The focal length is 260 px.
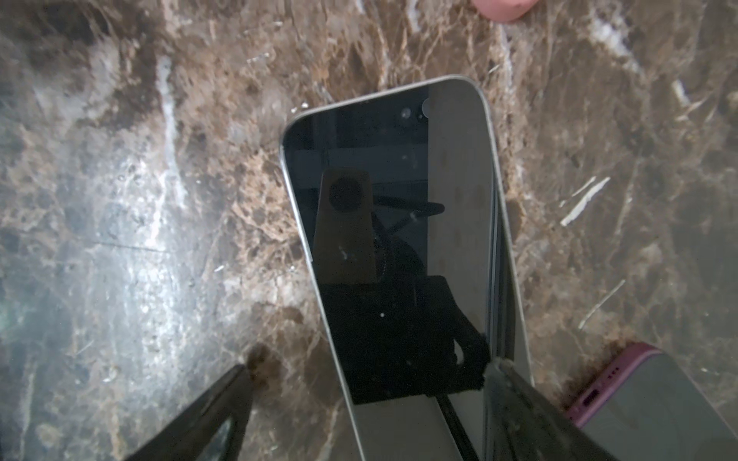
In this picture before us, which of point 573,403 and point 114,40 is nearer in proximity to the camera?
point 114,40

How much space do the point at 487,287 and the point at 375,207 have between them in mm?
51

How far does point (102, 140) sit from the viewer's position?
0.087 metres

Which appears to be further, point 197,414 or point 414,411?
point 414,411

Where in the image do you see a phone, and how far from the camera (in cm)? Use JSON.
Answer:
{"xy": [399, 239], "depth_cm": 9.2}

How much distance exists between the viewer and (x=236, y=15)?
0.087 meters

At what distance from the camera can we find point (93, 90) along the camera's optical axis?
3.35 inches

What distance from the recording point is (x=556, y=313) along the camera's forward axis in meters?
0.107

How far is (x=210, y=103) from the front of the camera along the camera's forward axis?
8.9 cm

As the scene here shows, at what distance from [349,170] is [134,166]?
7.4cm

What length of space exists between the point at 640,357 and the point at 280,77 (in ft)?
0.574

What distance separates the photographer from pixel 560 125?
0.101 meters

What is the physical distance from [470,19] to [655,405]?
164 millimetres

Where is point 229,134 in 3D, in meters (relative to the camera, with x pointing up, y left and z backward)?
(0.031, 0.049, -0.090)

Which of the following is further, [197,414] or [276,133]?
[276,133]

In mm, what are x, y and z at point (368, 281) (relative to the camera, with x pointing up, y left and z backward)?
(-18, 0, -91)

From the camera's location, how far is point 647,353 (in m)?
0.106

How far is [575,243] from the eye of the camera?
0.347 ft
